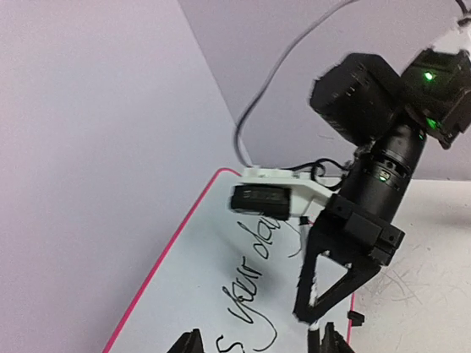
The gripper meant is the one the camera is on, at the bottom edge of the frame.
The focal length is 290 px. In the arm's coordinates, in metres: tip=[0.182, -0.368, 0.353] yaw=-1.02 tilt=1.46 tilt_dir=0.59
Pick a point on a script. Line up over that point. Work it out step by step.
Script: at (245, 312)
Where the gripper would land: below the picture
Offset right in the picture ≈ -0.094 m
Offset up in the picture ≈ 0.157 m
Picture right, in the arm's axes = (cos(yaw), sin(yaw)) = (cos(-1.02), sin(-1.02)) = (0.523, -0.852)
Picture up, in the arm's axes = (-sin(yaw), cos(yaw)) = (0.852, 0.523)
Move = offset right × picture right + offset up × picture up = -0.094 × (0.523, -0.852) + 0.157 × (0.852, 0.523) = (0.085, 0.162) m
Goal = tip + move = (0.182, -0.368) + (0.085, 0.162) = (0.267, -0.206) m
Distance to move = √(0.085² + 0.162²) = 0.183 m
Lined up before moving (within 0.02 m)? 0.183 ≥ 0.02, so no
